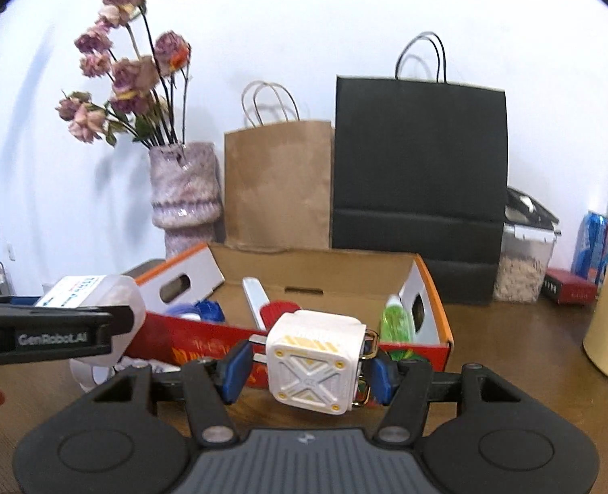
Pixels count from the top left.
The camera sees the spot at (207, 286) at a depth of 18 inches.
The camera is separated from the spot at (306, 151) by 18 inches.
The Euclidean distance from the spot at (275, 342) to the spot at (207, 286) measures 14 inches.
The camera sees the spot at (197, 55) at a depth of 21 inches.
By my estimate, the spot at (275, 342) is 5 inches from the camera.
